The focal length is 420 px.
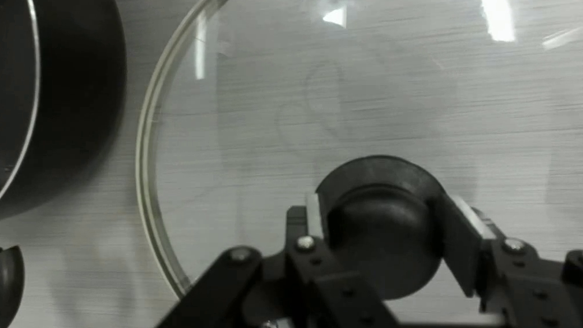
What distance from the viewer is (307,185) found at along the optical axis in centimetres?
31.5

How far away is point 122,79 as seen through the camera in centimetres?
31.4

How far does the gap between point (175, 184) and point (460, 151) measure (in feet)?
0.709

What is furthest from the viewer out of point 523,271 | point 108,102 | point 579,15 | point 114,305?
point 114,305

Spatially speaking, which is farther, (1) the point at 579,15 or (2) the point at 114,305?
(2) the point at 114,305

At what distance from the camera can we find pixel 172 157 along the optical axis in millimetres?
338

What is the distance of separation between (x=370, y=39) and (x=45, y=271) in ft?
1.134

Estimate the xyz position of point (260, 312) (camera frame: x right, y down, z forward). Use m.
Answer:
(-0.008, 0.040, 0.115)

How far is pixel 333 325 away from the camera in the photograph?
3.51 inches

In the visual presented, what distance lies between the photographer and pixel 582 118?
264 millimetres

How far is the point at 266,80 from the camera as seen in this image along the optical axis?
12.16 inches

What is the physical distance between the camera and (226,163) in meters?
0.328

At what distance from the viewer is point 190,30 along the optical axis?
0.666 feet

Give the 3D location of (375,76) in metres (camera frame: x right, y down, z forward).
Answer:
(0.057, -0.060, 0.290)

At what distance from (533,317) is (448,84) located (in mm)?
217

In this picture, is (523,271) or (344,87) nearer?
(523,271)

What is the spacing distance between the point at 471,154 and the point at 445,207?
0.141 metres

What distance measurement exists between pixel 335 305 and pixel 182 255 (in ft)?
0.921

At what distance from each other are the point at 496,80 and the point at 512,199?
0.264ft

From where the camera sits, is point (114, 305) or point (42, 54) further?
point (114, 305)

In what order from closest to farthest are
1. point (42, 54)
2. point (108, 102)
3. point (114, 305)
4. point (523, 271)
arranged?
1. point (523, 271)
2. point (42, 54)
3. point (108, 102)
4. point (114, 305)

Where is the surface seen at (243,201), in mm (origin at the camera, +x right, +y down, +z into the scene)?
(-37, 29, 330)

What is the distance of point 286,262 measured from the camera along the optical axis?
4.85 inches
